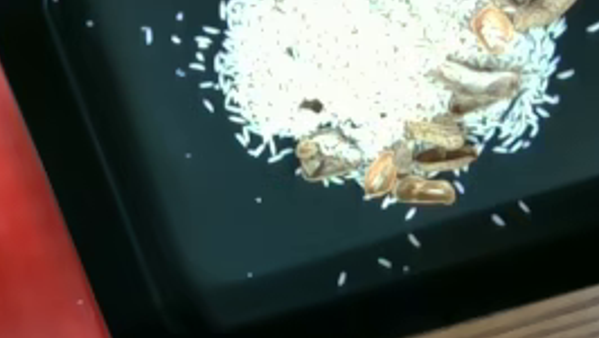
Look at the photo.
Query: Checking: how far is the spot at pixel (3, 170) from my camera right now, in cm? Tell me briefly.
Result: In this image, the depth of the spot at pixel (3, 170) is roughly 30.8 cm.
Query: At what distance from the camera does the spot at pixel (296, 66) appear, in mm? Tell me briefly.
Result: The depth of the spot at pixel (296, 66) is 294 mm.
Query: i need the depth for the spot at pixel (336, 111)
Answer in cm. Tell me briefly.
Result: Looking through the camera, the spot at pixel (336, 111) is about 29.5 cm away.
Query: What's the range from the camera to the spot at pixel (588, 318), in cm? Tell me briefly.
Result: The spot at pixel (588, 318) is at a depth of 31.2 cm.
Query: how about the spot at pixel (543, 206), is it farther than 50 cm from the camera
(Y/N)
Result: N
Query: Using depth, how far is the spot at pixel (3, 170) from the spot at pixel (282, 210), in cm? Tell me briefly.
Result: Straight-line distance, the spot at pixel (3, 170) to the spot at pixel (282, 210): 12.1 cm.
